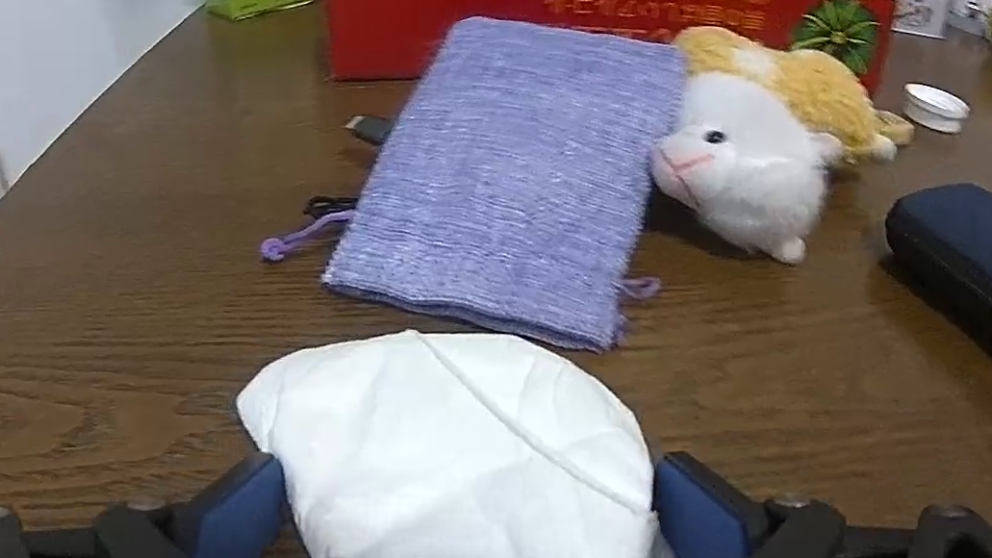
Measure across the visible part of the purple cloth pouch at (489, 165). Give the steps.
True size ≈ 9.2 cm
Edge pixels: (387, 139), (647, 206)
Size in the image = sqrt((647 - 387)^2 + (206 - 139)^2) = 268 px
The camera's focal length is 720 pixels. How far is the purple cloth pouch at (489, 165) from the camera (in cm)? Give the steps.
Depth = focal length * true size / size in the image = 720 * 9.2 / 268 = 24.7 cm
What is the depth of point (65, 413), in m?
0.180
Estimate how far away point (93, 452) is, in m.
0.168
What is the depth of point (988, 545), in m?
0.074
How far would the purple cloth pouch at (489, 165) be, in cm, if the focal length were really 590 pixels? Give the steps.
Depth = focal length * true size / size in the image = 590 * 9.2 / 268 = 20.3 cm
